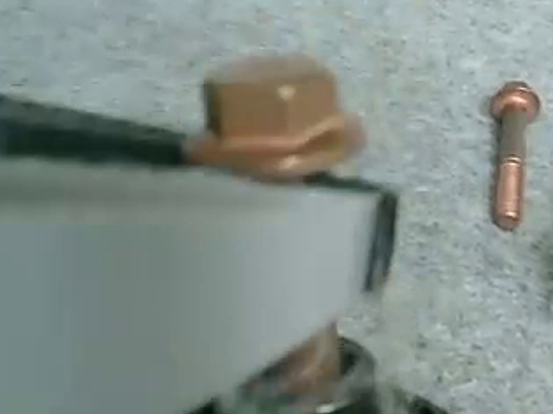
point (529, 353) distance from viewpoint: 0.235 meters
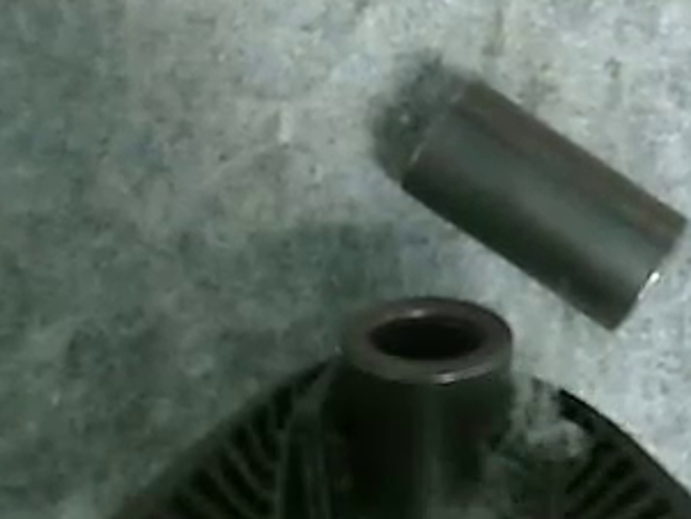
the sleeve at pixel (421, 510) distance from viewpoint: 0.107 meters
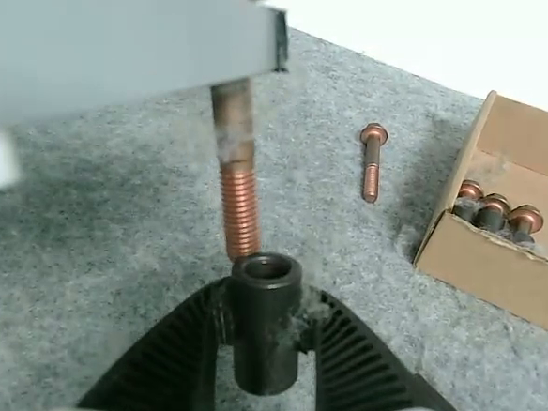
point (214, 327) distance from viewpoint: 0.107 meters
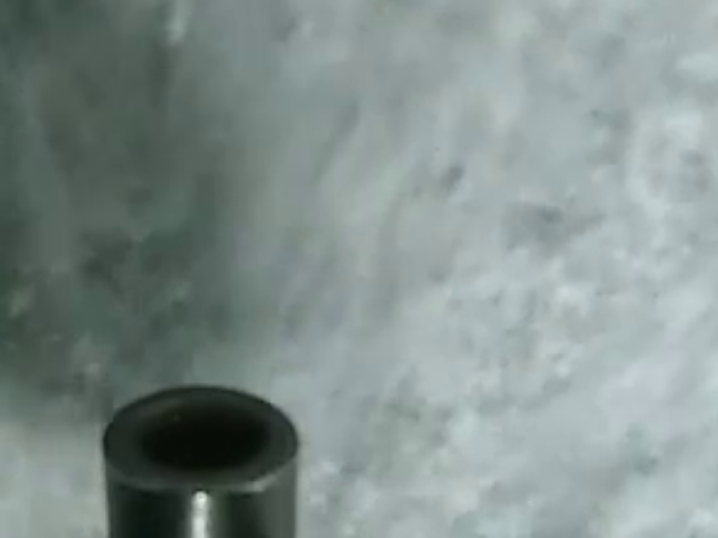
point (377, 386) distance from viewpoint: 0.153 meters
